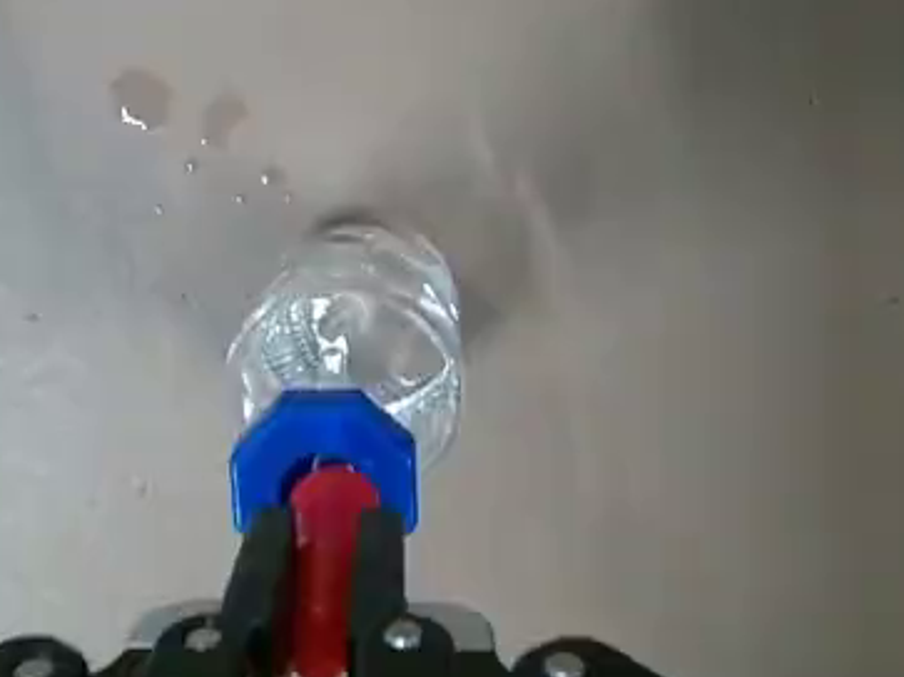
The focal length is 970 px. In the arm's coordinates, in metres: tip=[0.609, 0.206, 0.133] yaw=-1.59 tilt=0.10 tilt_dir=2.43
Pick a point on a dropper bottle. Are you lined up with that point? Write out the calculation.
Dropper bottle: pixel (347, 332)
Spot straight below the gripper: (383, 323)
Offset right in the image ≈ -0.003 m
Offset up in the image ≈ 0.019 m
Image right, in the arm's axes = (cos(yaw), sin(yaw)) = (cos(-1.59), sin(-1.59)) = (-0.019, -1.000)
Image up, in the arm's axes = (-sin(yaw), cos(yaw)) = (1.000, -0.019)
Move = offset right × image right + offset up × image up = -0.003 × (-0.019, -1.000) + 0.019 × (1.000, -0.019) = (0.019, 0.003) m
Target = tip + move = (0.609, 0.206) + (0.019, 0.003) = (0.628, 0.209) m
Length of the move = √(0.019² + 0.003²) = 0.019 m
Lined up (within 0.02 m)? 0.019 < 0.02, so yes
